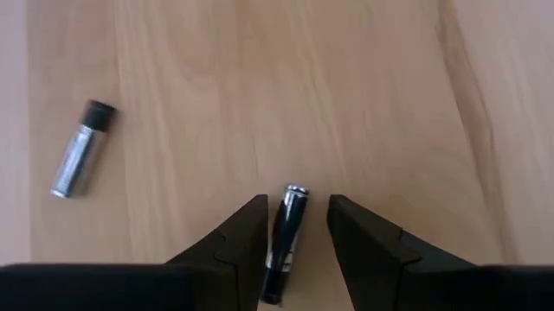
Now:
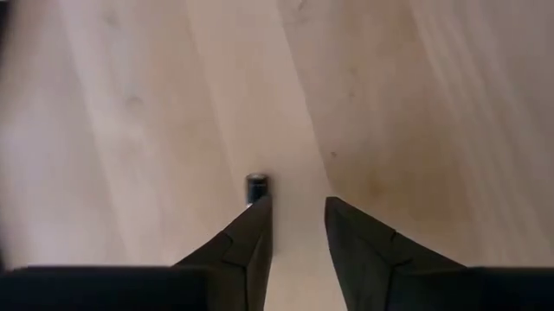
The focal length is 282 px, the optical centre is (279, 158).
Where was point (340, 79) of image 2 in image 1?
out of view
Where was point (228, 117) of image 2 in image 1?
out of view
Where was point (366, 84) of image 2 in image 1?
out of view
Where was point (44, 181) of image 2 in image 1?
out of view
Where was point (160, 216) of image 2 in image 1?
out of view
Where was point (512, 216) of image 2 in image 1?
[128, 54]
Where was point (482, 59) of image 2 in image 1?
out of view
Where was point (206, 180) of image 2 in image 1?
out of view
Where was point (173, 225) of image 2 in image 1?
out of view
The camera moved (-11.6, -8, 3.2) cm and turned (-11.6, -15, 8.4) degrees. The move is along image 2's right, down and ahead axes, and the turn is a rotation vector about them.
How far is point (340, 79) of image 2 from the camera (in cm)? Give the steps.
Match in image 1: out of view, so can't triangulate
Estimated depth ≈ 10.5 cm
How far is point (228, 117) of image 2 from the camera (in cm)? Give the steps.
Match in image 1: out of view, so can't triangulate
Estimated depth ≈ 12.2 cm
